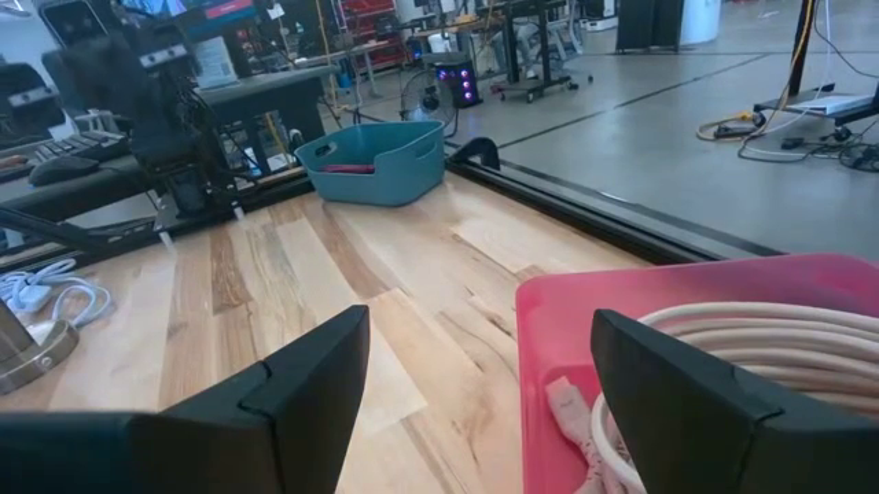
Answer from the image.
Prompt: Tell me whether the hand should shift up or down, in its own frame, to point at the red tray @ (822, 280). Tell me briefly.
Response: The gripper should go down.

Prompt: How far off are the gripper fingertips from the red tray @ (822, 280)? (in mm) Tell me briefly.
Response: 240 mm away.

